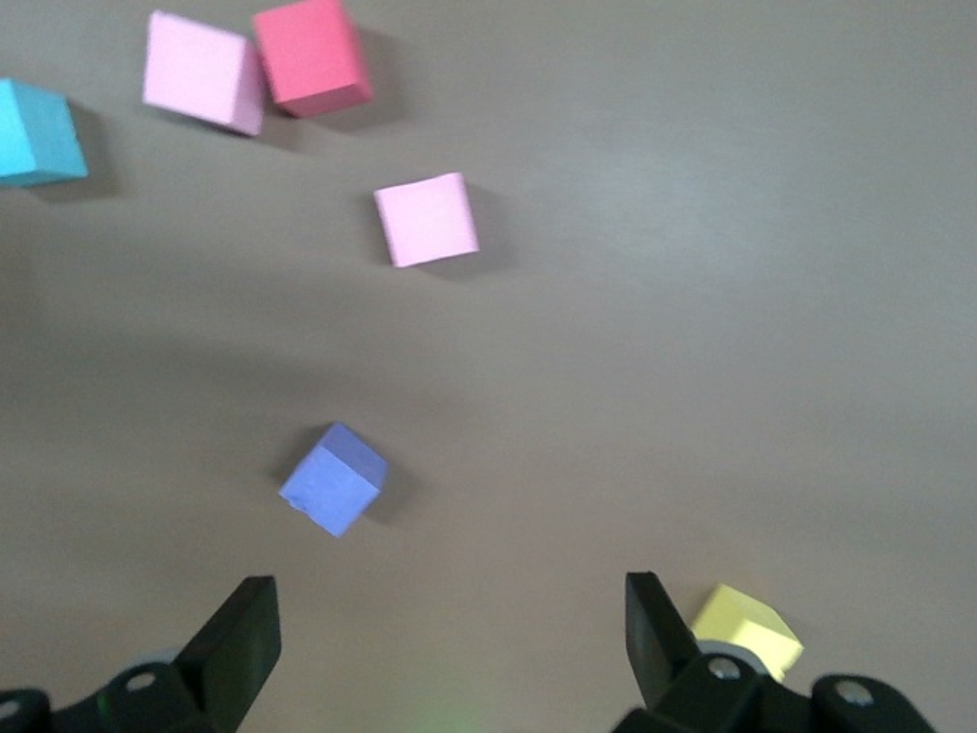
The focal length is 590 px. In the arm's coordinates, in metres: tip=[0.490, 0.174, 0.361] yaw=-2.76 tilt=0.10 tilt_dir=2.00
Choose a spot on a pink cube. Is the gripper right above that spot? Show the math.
Pink cube: at (425, 214)
Spot straight below the gripper: (473, 345)
Error right in the image ≈ -0.033 m
Error up in the image ≈ 0.110 m
Image right, in the arm's axes = (cos(yaw), sin(yaw)) = (cos(-2.76), sin(-2.76)) = (-0.928, -0.372)
Image up, in the arm's axes = (-sin(yaw), cos(yaw)) = (0.372, -0.928)
Move = error right * image right + error up * image up = -0.033 * (-0.928, -0.372) + 0.110 * (0.372, -0.928) = (0.072, -0.090) m
Target = tip + move = (0.490, 0.174) + (0.072, -0.090) = (0.562, 0.084) m
Distance to move = sqrt(0.072^2 + (-0.090)^2) = 0.115 m
Lined up (within 0.02 m)? 0.115 >= 0.02, so no
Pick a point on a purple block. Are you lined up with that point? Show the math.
Purple block: at (338, 480)
Spot straight below the gripper: (473, 345)
Error right in the image ≈ -0.112 m
Error up in the image ≈ -0.101 m
Image right, in the arm's axes = (cos(yaw), sin(yaw)) = (cos(-2.76), sin(-2.76)) = (-0.928, -0.372)
Image up, in the arm's axes = (-sin(yaw), cos(yaw)) = (0.372, -0.928)
Move = error right * image right + error up * image up = -0.112 * (-0.928, -0.372) + (-0.101) * (0.372, -0.928) = (0.066, 0.135) m
Target = tip + move = (0.490, 0.174) + (0.066, 0.135) = (0.556, 0.309) m
Distance to move = sqrt(0.066^2 + 0.135^2) = 0.150 m
Lined up (within 0.02 m)? 0.150 >= 0.02, so no
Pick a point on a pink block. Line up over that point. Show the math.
Pink block: at (202, 67)
Spot straight below the gripper: (473, 345)
Error right in the image ≈ -0.188 m
Error up in the image ≈ 0.213 m
Image right, in the arm's axes = (cos(yaw), sin(yaw)) = (cos(-2.76), sin(-2.76)) = (-0.928, -0.372)
Image up, in the arm's axes = (-sin(yaw), cos(yaw)) = (0.372, -0.928)
Move = error right * image right + error up * image up = -0.188 * (-0.928, -0.372) + 0.213 * (0.372, -0.928) = (0.254, -0.128) m
Target = tip + move = (0.490, 0.174) + (0.254, -0.128) = (0.744, 0.046) m
Distance to move = sqrt(0.254^2 + (-0.128)^2) = 0.284 m
Lined up before moving (within 0.02 m)? 0.284 >= 0.02, so no
